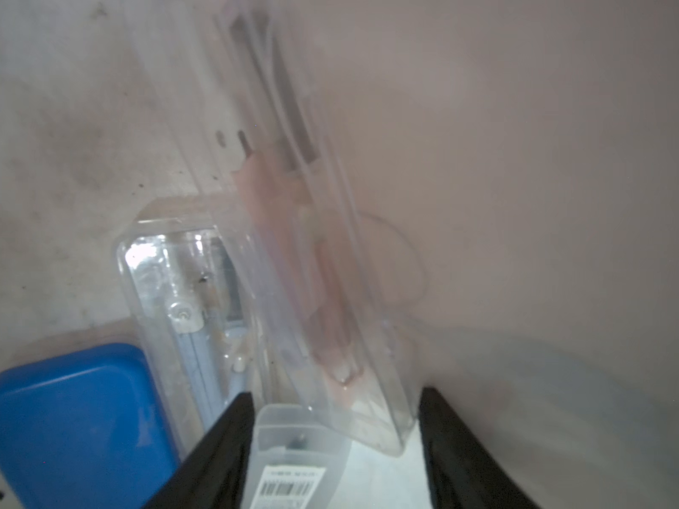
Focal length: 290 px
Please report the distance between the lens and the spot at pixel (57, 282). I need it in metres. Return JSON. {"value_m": 0.111}
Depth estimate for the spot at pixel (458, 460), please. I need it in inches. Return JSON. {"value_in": 2.9}
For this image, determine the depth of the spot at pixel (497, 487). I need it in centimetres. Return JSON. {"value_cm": 6.4}
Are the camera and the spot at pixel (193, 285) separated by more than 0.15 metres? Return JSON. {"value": false}
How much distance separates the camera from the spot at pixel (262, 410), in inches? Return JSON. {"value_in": 4.3}
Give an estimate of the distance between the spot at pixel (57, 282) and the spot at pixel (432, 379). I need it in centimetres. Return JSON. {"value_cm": 15.2}
